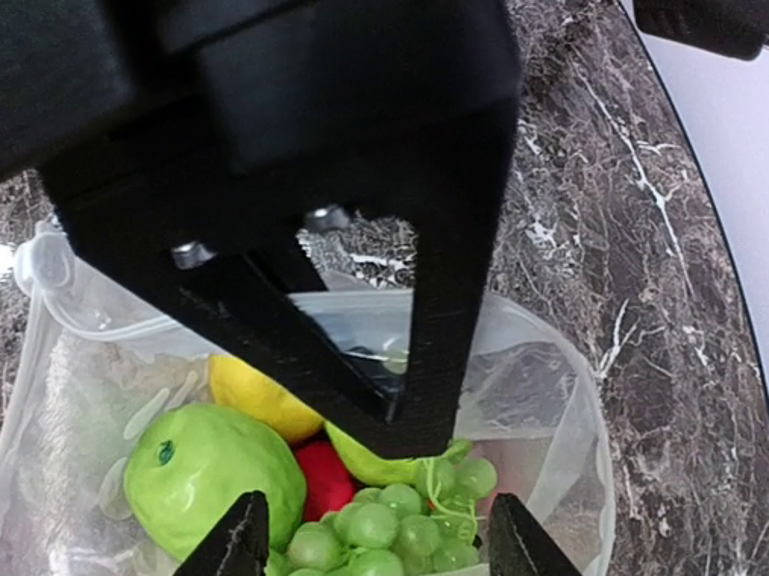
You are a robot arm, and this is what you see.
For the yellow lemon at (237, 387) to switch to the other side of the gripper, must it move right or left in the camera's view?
Right

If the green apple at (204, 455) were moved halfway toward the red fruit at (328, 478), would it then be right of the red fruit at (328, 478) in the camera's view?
No

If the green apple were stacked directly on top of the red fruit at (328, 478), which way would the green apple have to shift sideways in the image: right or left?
Right

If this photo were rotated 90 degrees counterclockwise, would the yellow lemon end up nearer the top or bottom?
Bottom

